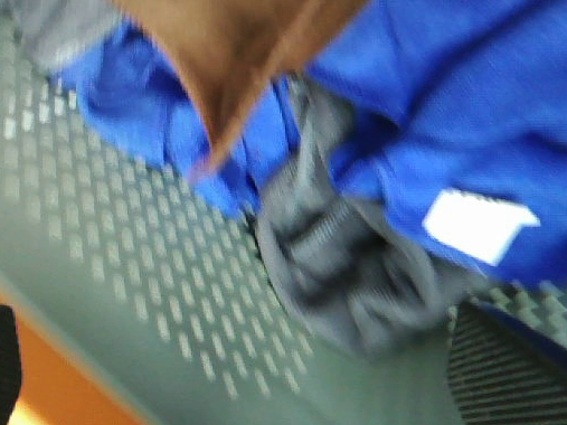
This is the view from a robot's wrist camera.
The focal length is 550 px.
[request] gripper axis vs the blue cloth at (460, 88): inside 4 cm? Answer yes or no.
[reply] no
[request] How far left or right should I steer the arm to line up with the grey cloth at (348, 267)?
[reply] 5.2 cm to the right
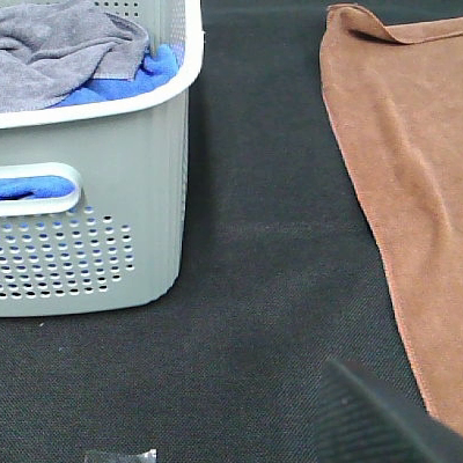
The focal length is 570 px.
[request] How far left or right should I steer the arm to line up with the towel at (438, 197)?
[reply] 24.5 cm to the right
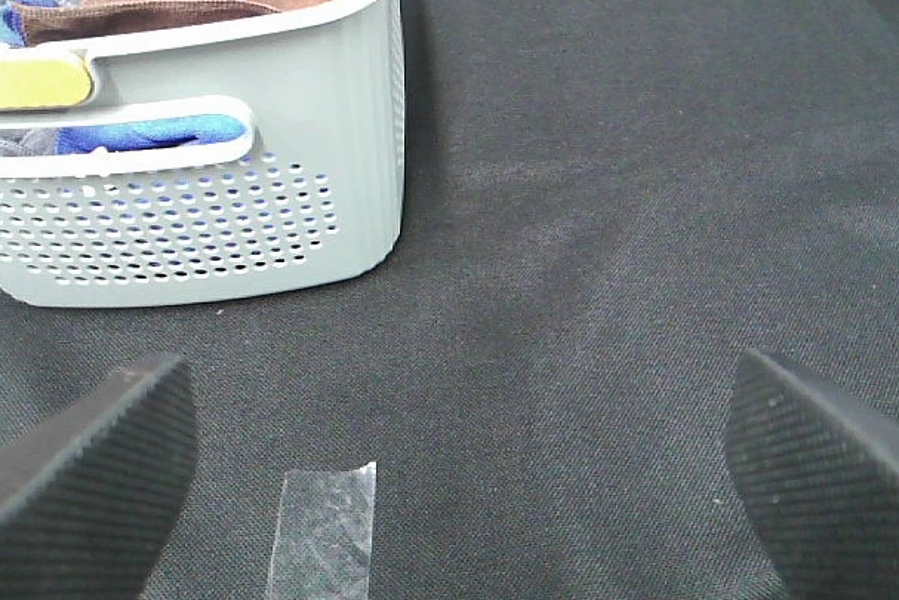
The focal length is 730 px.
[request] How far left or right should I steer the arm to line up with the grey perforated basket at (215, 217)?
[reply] 11.5 cm to the left
